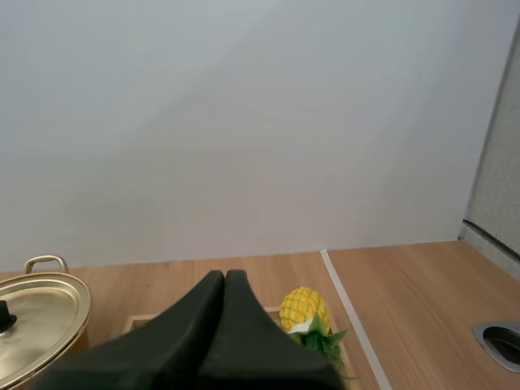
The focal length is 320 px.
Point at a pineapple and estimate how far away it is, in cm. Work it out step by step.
Position in the image: (304, 302)
Opposite edges: (280, 308), (328, 310)
Apparent size = √((328 − 280)² + (310 − 308)²) = 48 px
Real size ≈ 5.5 cm
Distance from the camera = focal length × real size / apparent size = 320 × 5.5 / 48 = 36.7 cm
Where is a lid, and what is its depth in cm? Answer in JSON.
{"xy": [45, 309], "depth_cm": 34.8}
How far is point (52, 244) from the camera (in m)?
0.516
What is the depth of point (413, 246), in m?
0.565
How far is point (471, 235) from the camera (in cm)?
55.7
